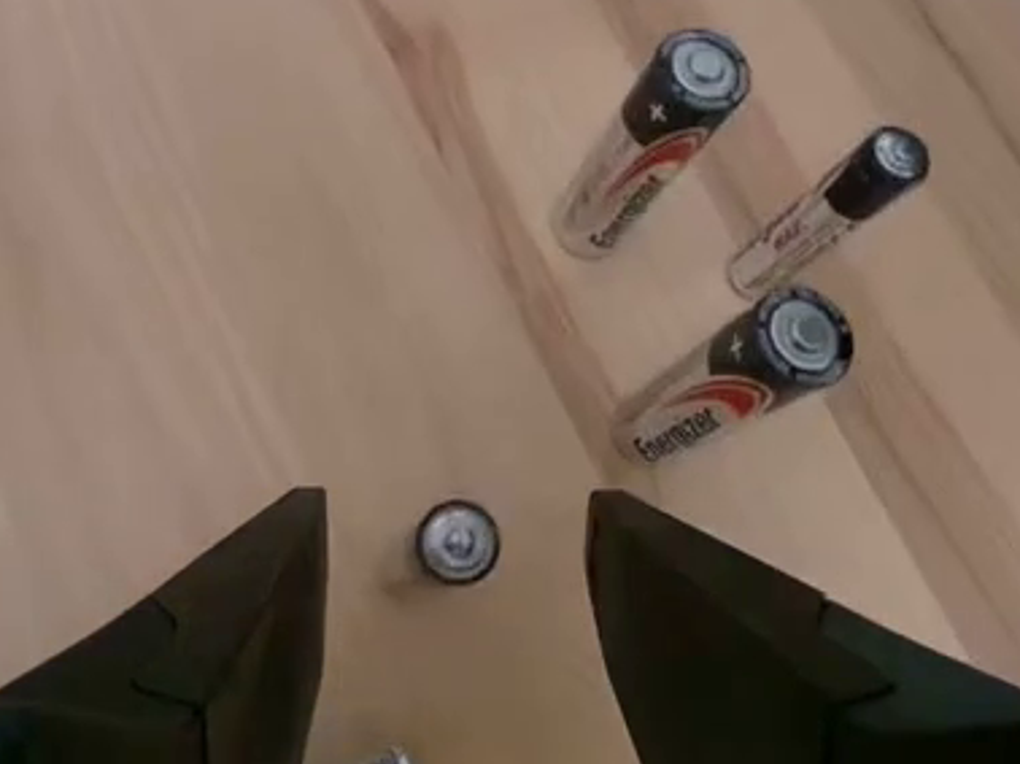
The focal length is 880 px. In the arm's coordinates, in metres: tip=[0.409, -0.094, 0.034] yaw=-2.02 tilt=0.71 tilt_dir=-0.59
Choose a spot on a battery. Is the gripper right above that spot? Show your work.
Battery: pixel (694, 82)
Where the gripper would land: (427, 568)
Offset right in the picture ≈ 0.030 m
Offset up in the picture ≈ 0.060 m
Picture right, in the arm's axes = (cos(yaw), sin(yaw)) = (cos(-2.02), sin(-2.02)) = (-0.434, -0.901)
Picture up, in the arm's axes = (-sin(yaw), cos(yaw)) = (0.901, -0.434)
Move = offset right × picture right + offset up × picture up = 0.030 × (-0.434, -0.901) + 0.060 × (0.901, -0.434) = (0.041, -0.053) m
New position = tip + move = (0.409, -0.094) + (0.041, -0.053) = (0.450, -0.147) m
Distance to move = √(0.041² + (-0.053)²) = 0.067 m
Lined up (within 0.02 m)? 0.067 ≥ 0.02, so no
